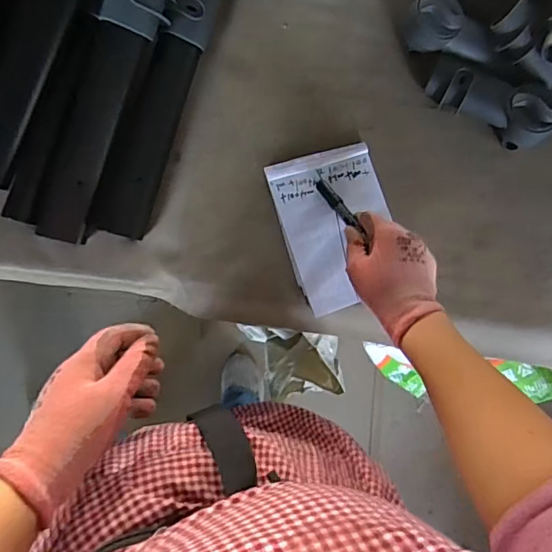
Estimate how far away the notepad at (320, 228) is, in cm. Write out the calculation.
Opposite edges: (314, 153), (358, 303)
Actual size ≈ 18.3 cm
Size in pixels = sqrt((358 - 314)^2 + (303 - 153)^2) = 156 px
Focal length ≈ 480 px
Distance = focal length * actual size / size in pixels = 480 * 18.3 / 156 = 56.3 cm
